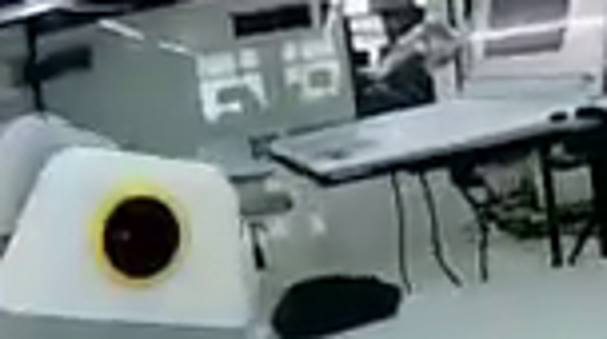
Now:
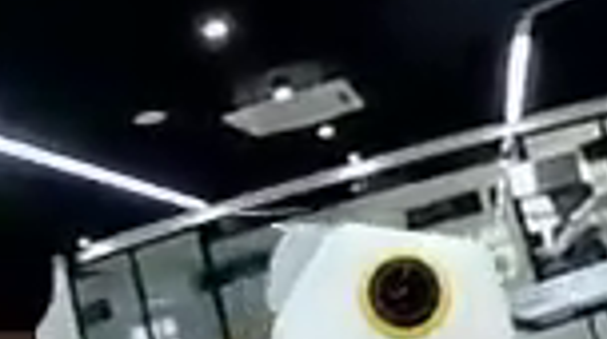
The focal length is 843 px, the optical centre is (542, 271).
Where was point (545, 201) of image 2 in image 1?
[376, 20]
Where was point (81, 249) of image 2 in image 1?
out of view
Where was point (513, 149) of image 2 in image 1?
out of view
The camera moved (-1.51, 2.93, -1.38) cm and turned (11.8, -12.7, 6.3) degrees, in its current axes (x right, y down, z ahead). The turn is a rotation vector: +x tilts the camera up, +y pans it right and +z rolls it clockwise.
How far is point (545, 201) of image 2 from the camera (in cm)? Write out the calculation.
Match in image 1: (376, 20)
Lens distortion: too large to triangulate
Depth by eye ≈ 545.5 cm
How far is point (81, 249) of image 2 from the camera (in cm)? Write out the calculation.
Match in image 1: out of view, so can't triangulate
Depth by eye ≈ 564.6 cm
